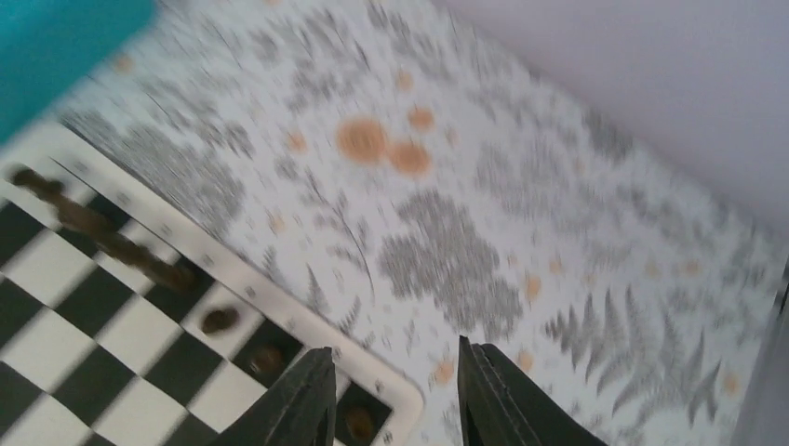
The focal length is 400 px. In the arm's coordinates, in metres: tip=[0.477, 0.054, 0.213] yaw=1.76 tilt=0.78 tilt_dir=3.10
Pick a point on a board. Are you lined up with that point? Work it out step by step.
Board: pixel (119, 378)
Spot straight below the gripper: (347, 358)
Error right in the picture ≈ -0.144 m
Error up in the picture ≈ -0.013 m
Picture right, in the arm's axes = (cos(yaw), sin(yaw)) = (cos(1.76), sin(1.76)) = (-0.188, 0.982)
Picture up, in the arm's axes = (-sin(yaw), cos(yaw)) = (-0.982, -0.188)
Move = error right · picture right + error up · picture up = -0.144 · (-0.188, 0.982) + (-0.013) · (-0.982, -0.188) = (0.040, -0.139) m
Goal = tip + move = (0.477, 0.054) + (0.040, -0.139) = (0.517, -0.085) m
Distance to move = √(0.040² + (-0.139)²) = 0.145 m
Lined up (within 0.02 m)? 0.145 ≥ 0.02, so no
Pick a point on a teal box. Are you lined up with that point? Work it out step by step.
Teal box: pixel (61, 34)
Spot straight below the gripper: (347, 358)
Error right in the picture ≈ -0.201 m
Error up in the picture ≈ 0.206 m
Picture right, in the arm's axes = (cos(yaw), sin(yaw)) = (cos(1.76), sin(1.76)) = (-0.188, 0.982)
Picture up, in the arm's axes = (-sin(yaw), cos(yaw)) = (-0.982, -0.188)
Move = error right · picture right + error up · picture up = -0.201 · (-0.188, 0.982) + 0.206 · (-0.982, -0.188) = (-0.165, -0.236) m
Goal = tip + move = (0.477, 0.054) + (-0.165, -0.236) = (0.312, -0.182) m
Distance to move = √((-0.165)² + (-0.236)²) = 0.288 m
Lined up (within 0.02 m)? 0.288 ≥ 0.02, so no
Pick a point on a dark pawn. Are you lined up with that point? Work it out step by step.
Dark pawn: pixel (220, 320)
Spot straight below the gripper: (347, 358)
Error right in the picture ≈ -0.086 m
Error up in the picture ≈ 0.025 m
Picture right, in the arm's axes = (cos(yaw), sin(yaw)) = (cos(1.76), sin(1.76)) = (-0.188, 0.982)
Picture up, in the arm's axes = (-sin(yaw), cos(yaw)) = (-0.982, -0.188)
Move = error right · picture right + error up · picture up = -0.086 · (-0.188, 0.982) + 0.025 · (-0.982, -0.188) = (-0.008, -0.089) m
Goal = tip + move = (0.477, 0.054) + (-0.008, -0.089) = (0.469, -0.035) m
Distance to move = √((-0.008)² + (-0.089)²) = 0.089 m
Lined up (within 0.02 m)? 0.089 ≥ 0.02, so no
